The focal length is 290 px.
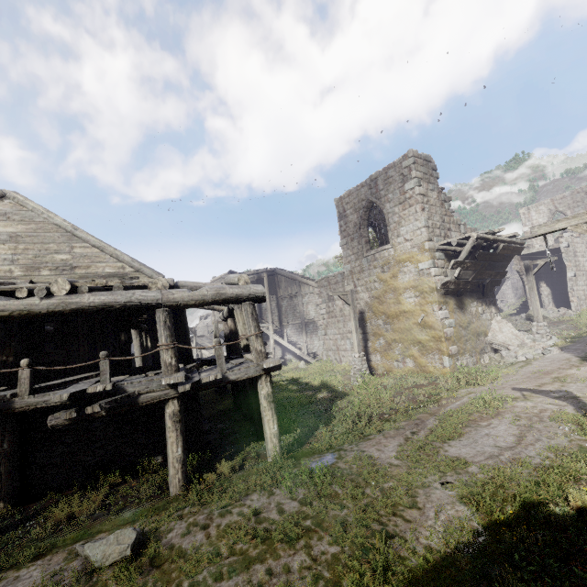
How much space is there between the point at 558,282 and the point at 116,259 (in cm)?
3731

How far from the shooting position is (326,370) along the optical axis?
21906 mm

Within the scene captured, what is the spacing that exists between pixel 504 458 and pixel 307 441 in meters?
5.36

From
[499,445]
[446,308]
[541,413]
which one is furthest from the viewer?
[446,308]

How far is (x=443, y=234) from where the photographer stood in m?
15.3

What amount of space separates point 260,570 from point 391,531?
2062 millimetres

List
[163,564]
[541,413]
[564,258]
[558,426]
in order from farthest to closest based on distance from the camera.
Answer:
1. [564,258]
2. [541,413]
3. [558,426]
4. [163,564]

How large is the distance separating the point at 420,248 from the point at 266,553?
13643mm

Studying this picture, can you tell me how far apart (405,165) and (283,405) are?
13504mm

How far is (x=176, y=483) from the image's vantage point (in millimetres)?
6992

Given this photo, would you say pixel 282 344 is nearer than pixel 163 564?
No

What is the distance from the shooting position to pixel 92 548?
479cm

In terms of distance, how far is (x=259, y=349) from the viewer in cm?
846

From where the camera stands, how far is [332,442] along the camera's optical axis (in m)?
8.38

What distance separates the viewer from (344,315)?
21.3 meters

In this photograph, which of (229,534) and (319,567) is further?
(229,534)

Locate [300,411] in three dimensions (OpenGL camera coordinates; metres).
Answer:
(0.30, -5.14, -12.80)

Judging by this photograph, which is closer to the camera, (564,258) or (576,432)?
(576,432)

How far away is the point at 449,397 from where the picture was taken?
10.7m

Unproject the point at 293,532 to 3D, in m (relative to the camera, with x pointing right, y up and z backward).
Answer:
(-0.01, -3.98, -4.89)

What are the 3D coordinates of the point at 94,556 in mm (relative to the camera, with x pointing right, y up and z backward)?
(-3190, -4221, -4715)

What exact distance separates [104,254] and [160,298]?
142 inches

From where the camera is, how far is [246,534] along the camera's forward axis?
5.03m
